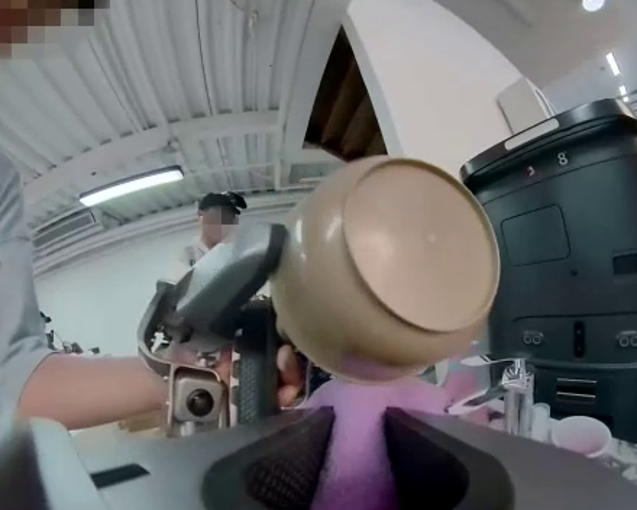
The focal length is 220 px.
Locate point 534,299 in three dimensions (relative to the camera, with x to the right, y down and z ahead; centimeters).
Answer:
(49.9, 7.9, 35.5)

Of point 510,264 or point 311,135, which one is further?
point 311,135

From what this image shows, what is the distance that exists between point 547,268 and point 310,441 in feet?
1.88

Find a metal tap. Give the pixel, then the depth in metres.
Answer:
(516, 393), 0.162 metres

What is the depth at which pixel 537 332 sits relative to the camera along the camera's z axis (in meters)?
0.34

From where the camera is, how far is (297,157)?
2500mm

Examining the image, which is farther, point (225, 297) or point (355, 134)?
point (355, 134)

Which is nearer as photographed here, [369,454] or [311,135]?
[369,454]

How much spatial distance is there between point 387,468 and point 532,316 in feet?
1.82

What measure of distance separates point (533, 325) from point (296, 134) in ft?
7.66

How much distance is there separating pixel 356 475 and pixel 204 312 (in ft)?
0.38

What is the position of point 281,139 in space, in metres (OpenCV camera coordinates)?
(-0.388, -1.159, 2.189)

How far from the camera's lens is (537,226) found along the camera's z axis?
0.35 m

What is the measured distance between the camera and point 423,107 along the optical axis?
2.813ft

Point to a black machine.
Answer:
[587,271]

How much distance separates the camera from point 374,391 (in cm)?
9.4

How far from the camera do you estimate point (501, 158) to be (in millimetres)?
386

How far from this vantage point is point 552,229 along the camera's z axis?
12.64 inches

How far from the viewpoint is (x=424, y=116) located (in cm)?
84.4

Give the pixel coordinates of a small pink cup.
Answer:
(584, 436)
